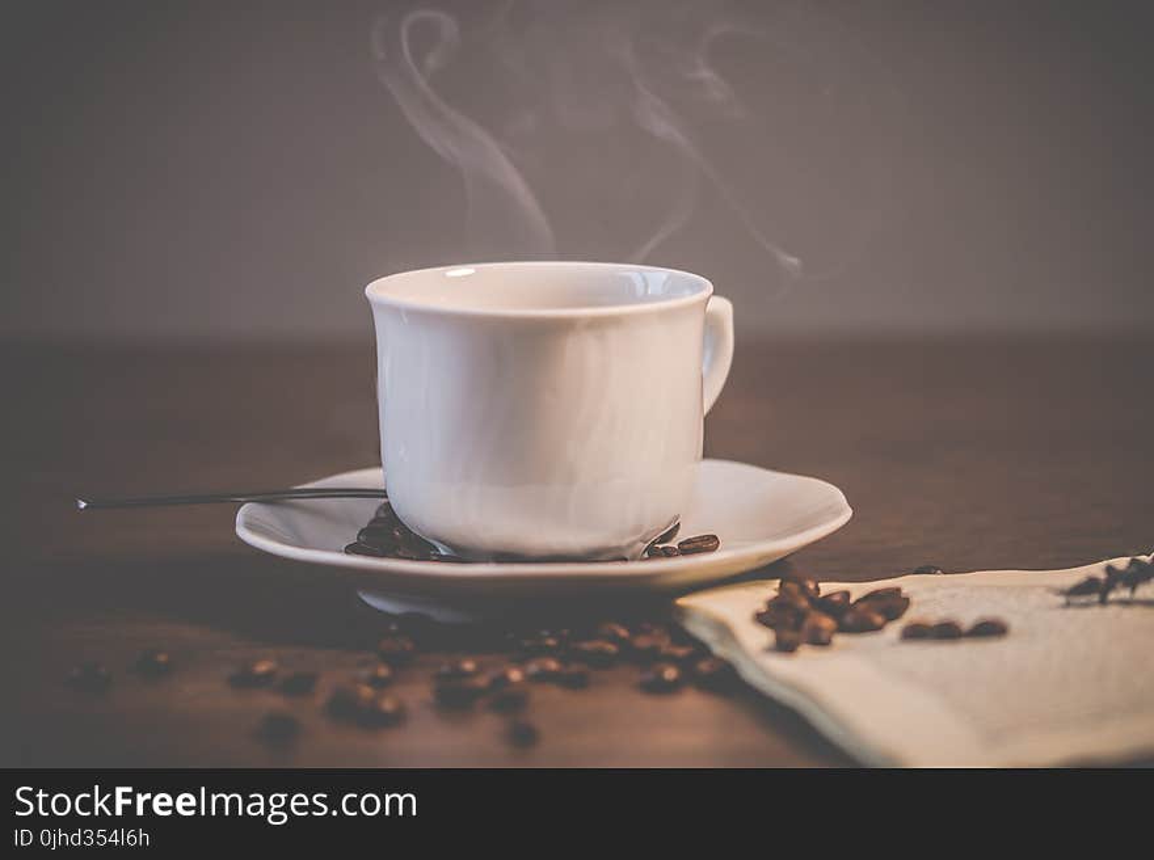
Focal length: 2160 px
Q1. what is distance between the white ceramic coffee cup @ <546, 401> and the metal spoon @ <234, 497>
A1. roughly 10.0 cm

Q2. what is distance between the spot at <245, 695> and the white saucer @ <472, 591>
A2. roughly 5.5 cm

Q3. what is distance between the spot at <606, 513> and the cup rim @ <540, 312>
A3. roughly 5.1 cm

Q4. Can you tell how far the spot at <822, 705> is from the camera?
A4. Looks like 45.0 cm.

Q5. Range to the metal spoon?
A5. Depth: 55.7 cm.

